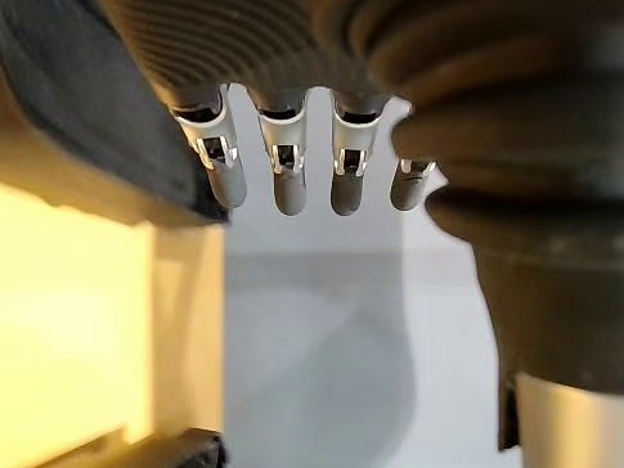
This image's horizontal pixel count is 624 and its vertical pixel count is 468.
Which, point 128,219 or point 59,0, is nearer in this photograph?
point 59,0

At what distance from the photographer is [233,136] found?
143mm

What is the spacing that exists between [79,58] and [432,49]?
186mm

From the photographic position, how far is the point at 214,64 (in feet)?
0.303

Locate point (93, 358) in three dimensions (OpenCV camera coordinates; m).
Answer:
(-0.107, 0.062, 0.194)

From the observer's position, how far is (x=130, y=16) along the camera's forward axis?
0.257 feet

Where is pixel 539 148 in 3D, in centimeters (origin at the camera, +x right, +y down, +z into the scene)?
(2.8, -1.0, 4.8)

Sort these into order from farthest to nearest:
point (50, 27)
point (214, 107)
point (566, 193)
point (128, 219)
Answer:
point (128, 219), point (50, 27), point (214, 107), point (566, 193)

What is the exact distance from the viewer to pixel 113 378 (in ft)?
0.686

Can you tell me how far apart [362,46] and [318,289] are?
2.184 ft

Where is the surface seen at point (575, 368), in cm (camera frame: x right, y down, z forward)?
(3.7, 1.9, 5.2)

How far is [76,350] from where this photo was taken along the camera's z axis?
0.183 metres

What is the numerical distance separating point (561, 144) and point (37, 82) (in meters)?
0.185

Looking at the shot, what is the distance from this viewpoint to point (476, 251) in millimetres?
63

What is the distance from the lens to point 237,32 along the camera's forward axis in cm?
8.1

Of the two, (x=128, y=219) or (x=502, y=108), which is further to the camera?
(x=128, y=219)

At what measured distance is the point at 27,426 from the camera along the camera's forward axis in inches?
5.98

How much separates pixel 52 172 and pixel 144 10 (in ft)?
0.425

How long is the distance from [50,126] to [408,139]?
0.151 m

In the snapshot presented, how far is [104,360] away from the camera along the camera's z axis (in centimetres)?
20.3

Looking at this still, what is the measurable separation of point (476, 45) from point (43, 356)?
0.621ft

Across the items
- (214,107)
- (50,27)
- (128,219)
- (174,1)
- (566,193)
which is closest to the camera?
(566,193)

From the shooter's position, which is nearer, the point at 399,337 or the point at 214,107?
the point at 214,107
